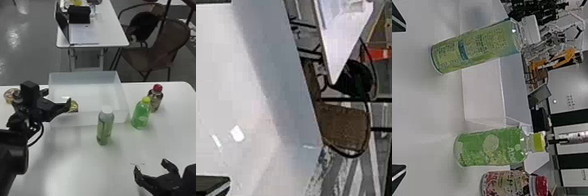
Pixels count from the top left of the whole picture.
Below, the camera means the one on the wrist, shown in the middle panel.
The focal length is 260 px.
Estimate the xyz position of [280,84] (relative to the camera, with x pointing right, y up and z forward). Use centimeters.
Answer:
(-2.0, 2.3, 44.0)

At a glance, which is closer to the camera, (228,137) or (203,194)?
(203,194)

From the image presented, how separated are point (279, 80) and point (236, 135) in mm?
107

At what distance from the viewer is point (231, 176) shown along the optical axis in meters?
0.39

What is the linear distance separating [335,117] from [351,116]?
11.0 centimetres

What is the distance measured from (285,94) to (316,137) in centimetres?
9.8

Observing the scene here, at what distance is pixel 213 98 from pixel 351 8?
1139mm

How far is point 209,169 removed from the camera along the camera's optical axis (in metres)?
0.36

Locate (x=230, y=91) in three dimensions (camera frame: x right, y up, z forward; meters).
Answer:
(-0.086, 0.010, 0.389)

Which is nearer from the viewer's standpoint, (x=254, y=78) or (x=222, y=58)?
(x=222, y=58)

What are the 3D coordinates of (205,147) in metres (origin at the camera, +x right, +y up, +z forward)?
(-0.106, -0.061, 0.351)

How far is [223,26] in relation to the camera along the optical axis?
37.2 cm

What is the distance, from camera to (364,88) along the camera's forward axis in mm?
1645

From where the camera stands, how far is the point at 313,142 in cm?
47.4

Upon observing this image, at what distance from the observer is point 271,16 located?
377 millimetres

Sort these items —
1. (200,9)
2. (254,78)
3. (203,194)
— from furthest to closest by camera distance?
(254,78)
(200,9)
(203,194)

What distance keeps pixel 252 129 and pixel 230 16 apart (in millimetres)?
173

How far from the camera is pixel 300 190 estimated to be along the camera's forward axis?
0.41 m

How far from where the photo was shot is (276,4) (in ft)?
1.19

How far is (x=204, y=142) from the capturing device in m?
0.35

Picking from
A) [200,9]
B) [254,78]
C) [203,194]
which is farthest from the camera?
[254,78]

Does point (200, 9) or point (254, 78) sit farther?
point (254, 78)

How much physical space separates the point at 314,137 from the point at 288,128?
50 mm
